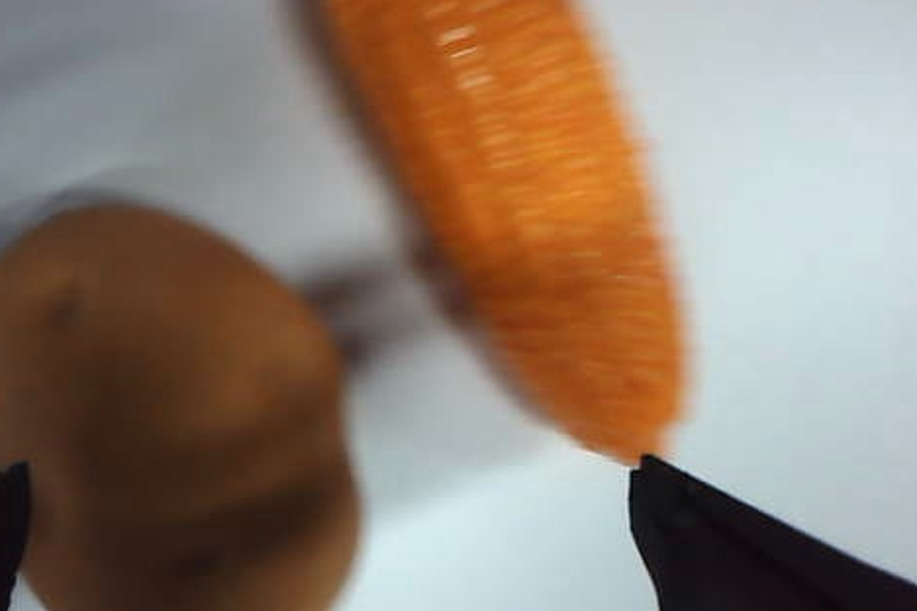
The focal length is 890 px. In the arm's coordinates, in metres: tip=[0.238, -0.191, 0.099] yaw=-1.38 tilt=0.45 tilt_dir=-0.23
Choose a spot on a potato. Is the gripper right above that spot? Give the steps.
Potato: at (173, 467)
Spot straight below the gripper: (303, 467)
Offset right in the picture: about -0.023 m
Offset up in the picture: about 0.001 m
Picture right, in the arm's axes = (cos(yaw), sin(yaw)) = (cos(-1.38), sin(-1.38)) = (0.190, -0.982)
Picture up, in the arm's axes = (-sin(yaw), cos(yaw)) = (0.982, 0.190)
Move = offset right * picture right + offset up * picture up = -0.023 * (0.190, -0.982) + 0.001 * (0.982, 0.190) = (-0.003, 0.023) m
Target = tip + move = (0.238, -0.191) + (-0.003, 0.023) = (0.235, -0.168) m
Distance to move = sqrt((-0.003)^2 + 0.023^2) = 0.023 m
Lined up (within 0.02 m)? 0.023 >= 0.02, so no
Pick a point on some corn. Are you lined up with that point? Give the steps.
Corn: at (506, 155)
Spot straight below the gripper: (303, 467)
Offset right in the picture: about 0.042 m
Offset up in the picture: about 0.059 m
Picture right, in the arm's axes = (cos(yaw), sin(yaw)) = (cos(-1.38), sin(-1.38)) = (0.190, -0.982)
Picture up, in the arm's axes = (-sin(yaw), cos(yaw)) = (0.982, 0.190)
Move = offset right * picture right + offset up * picture up = 0.042 * (0.190, -0.982) + 0.059 * (0.982, 0.190) = (0.066, -0.030) m
Target = tip + move = (0.238, -0.191) + (0.066, -0.030) = (0.304, -0.221) m
Distance to move = sqrt(0.066^2 + (-0.030)^2) = 0.072 m
Lined up (within 0.02 m)? 0.072 >= 0.02, so no
